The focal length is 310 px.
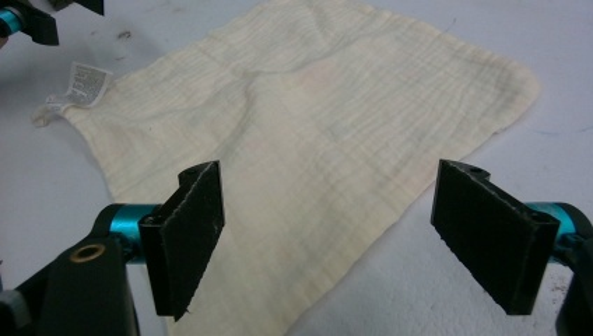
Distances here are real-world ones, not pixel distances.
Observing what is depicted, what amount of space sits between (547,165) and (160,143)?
25.7cm

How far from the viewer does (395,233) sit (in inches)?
6.39

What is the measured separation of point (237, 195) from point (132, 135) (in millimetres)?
117

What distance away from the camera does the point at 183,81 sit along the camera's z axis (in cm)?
28.0

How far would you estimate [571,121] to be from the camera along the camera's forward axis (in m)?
0.19

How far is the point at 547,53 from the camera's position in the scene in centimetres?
23.2

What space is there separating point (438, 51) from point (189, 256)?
0.26m

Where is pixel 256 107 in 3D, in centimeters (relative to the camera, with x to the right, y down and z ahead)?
(-3.1, -4.8, 24.1)

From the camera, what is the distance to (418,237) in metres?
0.16

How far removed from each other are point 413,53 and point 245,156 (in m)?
0.17

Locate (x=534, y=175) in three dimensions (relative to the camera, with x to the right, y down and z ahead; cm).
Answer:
(13.6, 0.5, 17.1)

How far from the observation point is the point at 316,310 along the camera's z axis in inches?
5.70

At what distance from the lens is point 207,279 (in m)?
0.16

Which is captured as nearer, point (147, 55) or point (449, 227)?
point (449, 227)

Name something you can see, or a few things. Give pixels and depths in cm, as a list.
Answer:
- label (84,84): 29.6 cm
- cloth (315,119): 22.3 cm

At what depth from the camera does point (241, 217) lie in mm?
182

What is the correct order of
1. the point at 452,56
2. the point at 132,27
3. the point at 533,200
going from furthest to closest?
the point at 132,27, the point at 452,56, the point at 533,200

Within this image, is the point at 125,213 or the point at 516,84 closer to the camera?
the point at 125,213
